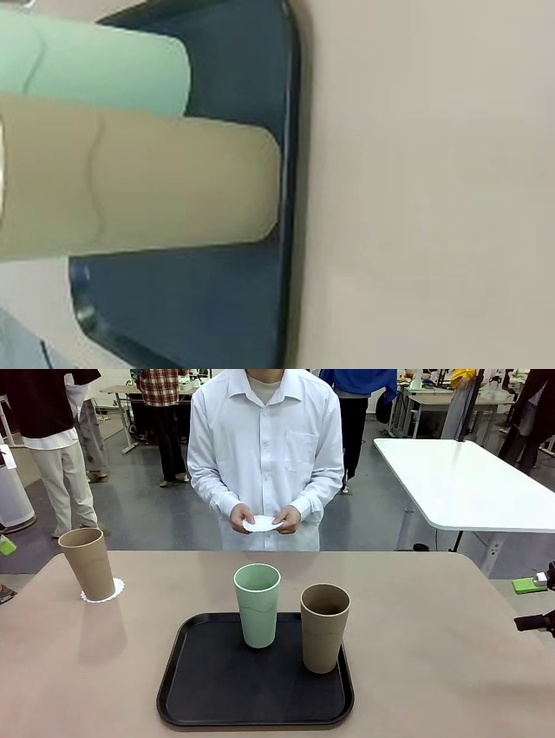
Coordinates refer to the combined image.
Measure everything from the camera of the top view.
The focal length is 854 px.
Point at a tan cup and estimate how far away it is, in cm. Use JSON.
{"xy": [127, 185], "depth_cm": 40.8}
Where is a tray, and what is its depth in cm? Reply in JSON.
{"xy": [219, 329], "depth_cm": 51.8}
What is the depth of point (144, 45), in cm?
54.0
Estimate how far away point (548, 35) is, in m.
0.288
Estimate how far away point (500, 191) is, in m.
0.314
